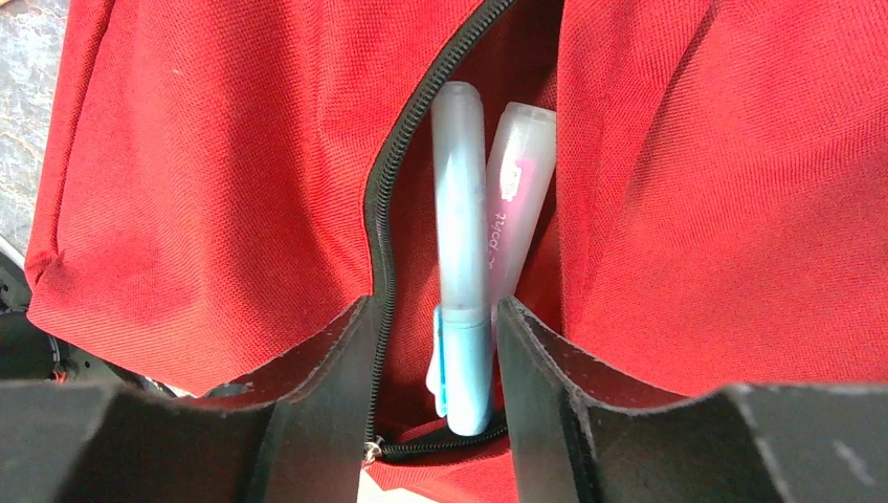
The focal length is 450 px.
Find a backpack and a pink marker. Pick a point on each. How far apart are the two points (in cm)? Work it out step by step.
Backpack: at (236, 199), depth ~ 14.3 cm
Pink marker: at (523, 152), depth ~ 15.8 cm
Difference in the image plane ~ 9.5 cm
Depth difference = 15.8 - 14.3 = 1.5 cm
Distance = sqrt(difference in the image plane**2 + depth difference**2) = sqrt(9.5**2 + 1.5**2) = 9.6 cm
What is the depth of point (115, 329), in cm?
16.6
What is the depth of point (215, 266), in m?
0.144
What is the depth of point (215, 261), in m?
0.144
